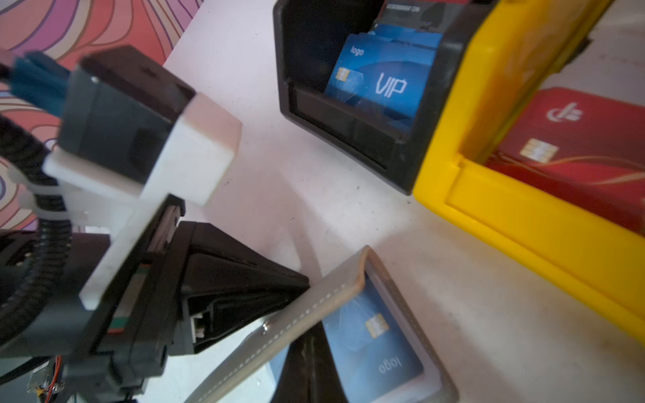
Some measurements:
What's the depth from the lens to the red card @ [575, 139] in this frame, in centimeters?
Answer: 10.2
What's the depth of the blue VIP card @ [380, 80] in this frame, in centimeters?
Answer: 15.6
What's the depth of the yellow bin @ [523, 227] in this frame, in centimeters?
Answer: 8.6
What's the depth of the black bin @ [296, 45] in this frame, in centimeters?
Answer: 15.4
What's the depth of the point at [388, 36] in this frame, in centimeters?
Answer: 16.5
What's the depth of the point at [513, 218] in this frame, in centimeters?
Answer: 8.7
